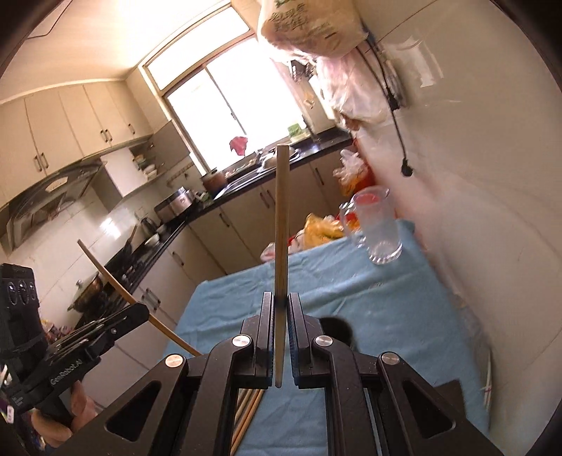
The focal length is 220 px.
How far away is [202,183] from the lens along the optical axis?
74.51 inches

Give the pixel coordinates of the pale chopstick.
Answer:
(282, 218)

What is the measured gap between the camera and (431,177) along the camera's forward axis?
420 millimetres

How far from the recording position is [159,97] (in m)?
1.63

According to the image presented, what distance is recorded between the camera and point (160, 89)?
63.46 inches

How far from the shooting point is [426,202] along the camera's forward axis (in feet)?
1.69

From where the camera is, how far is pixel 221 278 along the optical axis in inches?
28.29

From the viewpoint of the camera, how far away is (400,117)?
1.391 ft

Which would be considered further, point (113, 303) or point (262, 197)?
point (262, 197)

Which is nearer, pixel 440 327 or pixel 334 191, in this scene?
pixel 440 327

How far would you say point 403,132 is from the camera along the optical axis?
1.494 ft

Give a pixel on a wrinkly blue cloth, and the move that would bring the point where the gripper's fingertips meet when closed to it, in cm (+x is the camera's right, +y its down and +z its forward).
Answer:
[379, 309], offset (18.9, 8.6, 22.4)

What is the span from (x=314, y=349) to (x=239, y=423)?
343 millimetres

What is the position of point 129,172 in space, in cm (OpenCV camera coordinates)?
(-130.1, -62.6, 150.6)

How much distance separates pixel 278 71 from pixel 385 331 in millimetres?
1996

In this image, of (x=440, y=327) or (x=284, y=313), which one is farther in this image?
(x=440, y=327)

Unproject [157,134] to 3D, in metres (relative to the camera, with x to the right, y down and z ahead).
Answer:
(-1.247, -1.131, 1.792)

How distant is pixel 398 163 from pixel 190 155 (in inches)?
76.18

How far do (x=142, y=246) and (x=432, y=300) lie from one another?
201.0 cm
